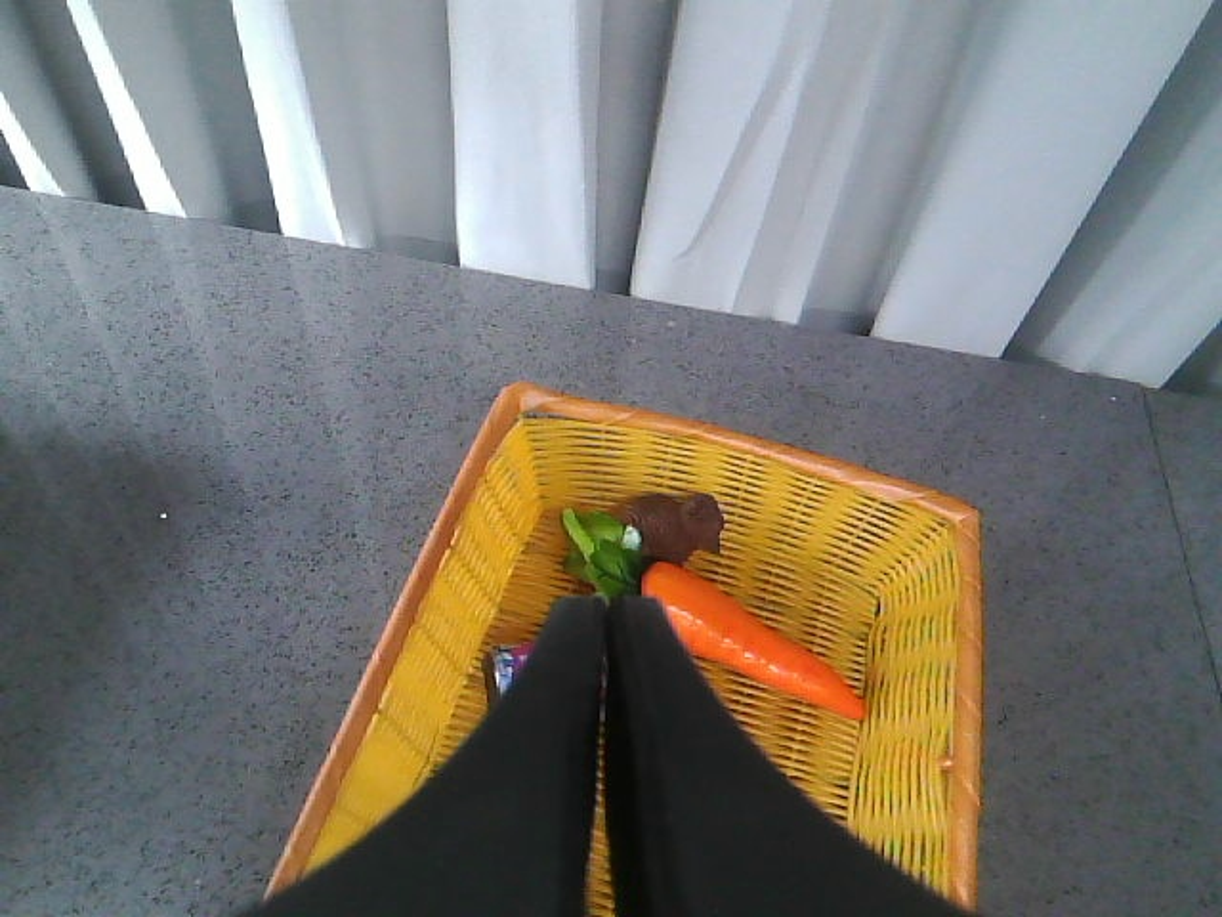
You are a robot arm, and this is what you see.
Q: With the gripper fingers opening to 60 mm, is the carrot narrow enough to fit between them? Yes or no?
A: yes
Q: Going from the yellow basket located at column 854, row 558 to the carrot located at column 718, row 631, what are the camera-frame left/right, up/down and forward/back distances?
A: 87 mm to the left / 31 mm down / 58 mm back
